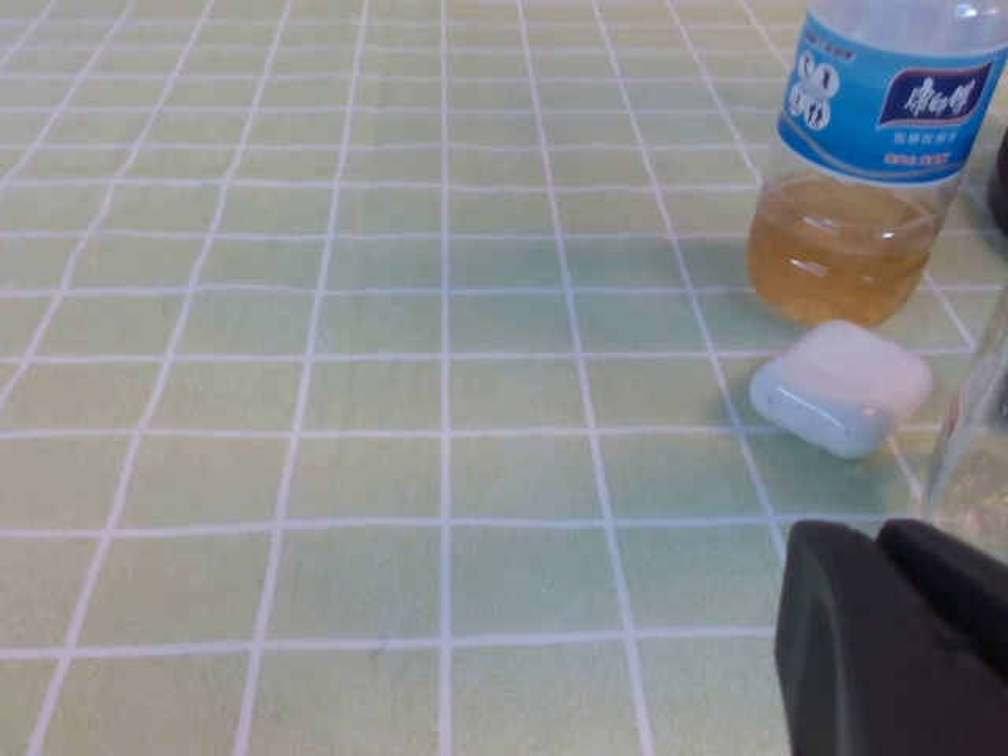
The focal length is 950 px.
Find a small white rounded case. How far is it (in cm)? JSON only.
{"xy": [843, 386], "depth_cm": 30.1}
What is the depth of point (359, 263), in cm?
38.0
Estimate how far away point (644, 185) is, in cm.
43.4
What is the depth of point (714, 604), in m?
0.260
